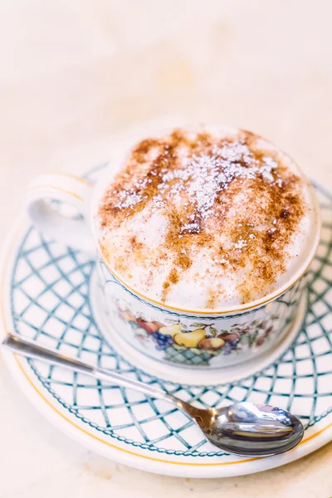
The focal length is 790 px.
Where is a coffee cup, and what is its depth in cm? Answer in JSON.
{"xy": [187, 296], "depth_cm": 29.6}
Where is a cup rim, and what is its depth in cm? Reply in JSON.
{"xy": [226, 309], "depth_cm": 29.6}
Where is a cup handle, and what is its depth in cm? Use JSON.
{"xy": [53, 217], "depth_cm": 35.7}
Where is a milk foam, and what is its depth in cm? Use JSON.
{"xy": [207, 265], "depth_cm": 29.8}
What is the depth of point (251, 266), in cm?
29.8
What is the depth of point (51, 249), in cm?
37.3
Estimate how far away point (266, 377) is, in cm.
32.6
